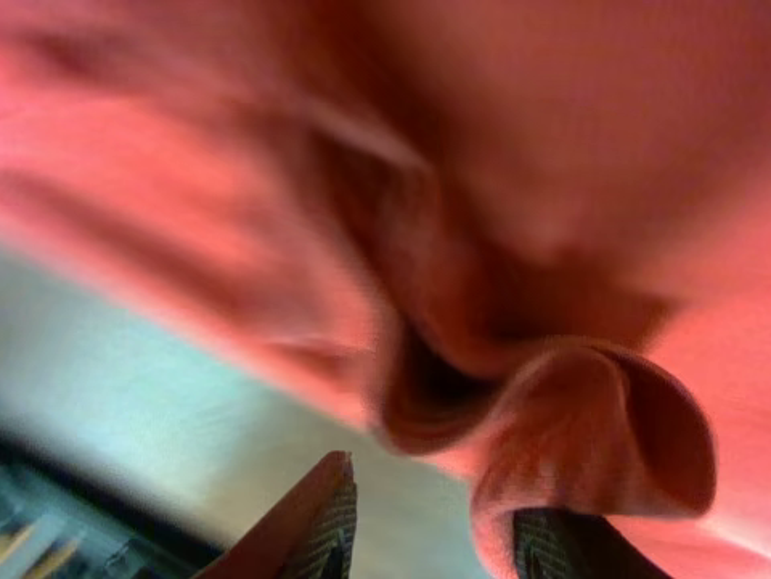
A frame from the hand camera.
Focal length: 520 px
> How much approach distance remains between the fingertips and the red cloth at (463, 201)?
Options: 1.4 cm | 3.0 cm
3.0 cm
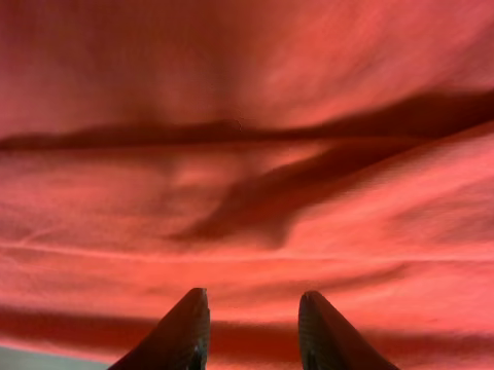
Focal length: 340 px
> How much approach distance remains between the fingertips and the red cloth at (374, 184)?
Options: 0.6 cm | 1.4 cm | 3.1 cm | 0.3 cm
3.1 cm
